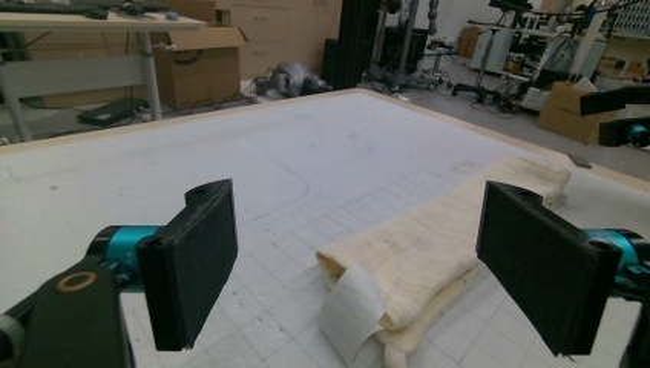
**Question:** How far away from the viewer does the white tag at (348, 312) sit? Answer in cm.
**Answer:** About 17.6cm.

**Question:** Is it the case that the cloth at (445, 246) is closer to the camera than the point at (59, 164)?
**Answer:** Yep.

**Question:** Let me know the depth of the point at (351, 310). Answer in cm.
**Answer:** About 17.6cm.

**Question:** How much distance lies between the cloth at (445, 246) and the white tag at (348, 312), point to point? Answer in cm.
**Answer:** About 10.1cm.

